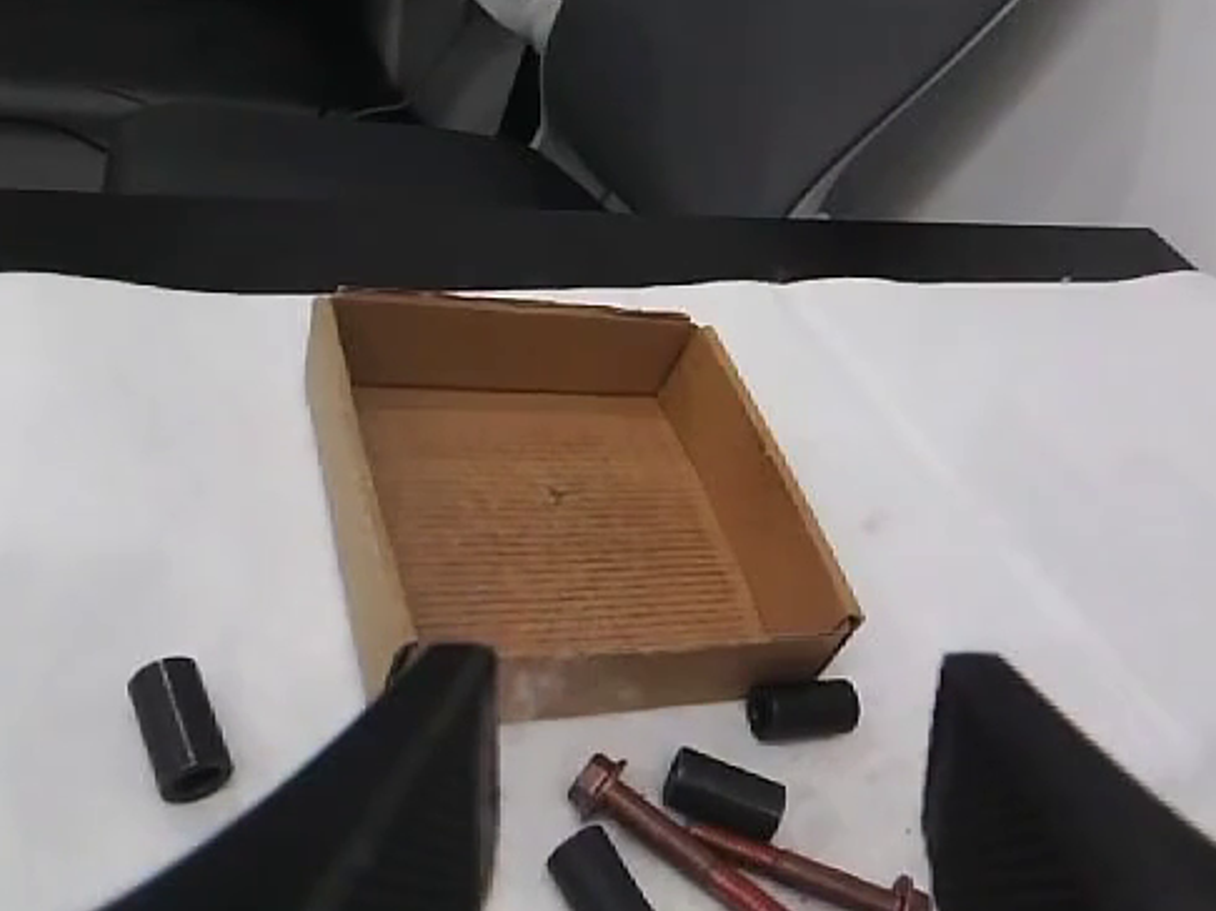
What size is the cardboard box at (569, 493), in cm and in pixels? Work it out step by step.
Physical span ≈ 15.7 cm
Edges: (334, 518), (787, 470)
Span in the image = sqrt((787 - 334)^2 + (518 - 470)^2) = 456 px
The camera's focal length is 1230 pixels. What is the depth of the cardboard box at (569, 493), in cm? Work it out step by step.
Depth = focal length * physical span / span in the image = 1230 * 15.7 / 456 = 42.3 cm
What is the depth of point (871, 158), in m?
1.105
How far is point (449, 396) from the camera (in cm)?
46.7
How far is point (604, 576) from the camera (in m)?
0.426
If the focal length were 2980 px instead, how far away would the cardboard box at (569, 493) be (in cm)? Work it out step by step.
Depth = focal length * physical span / span in the image = 2980 * 15.7 / 456 = 102.6 cm
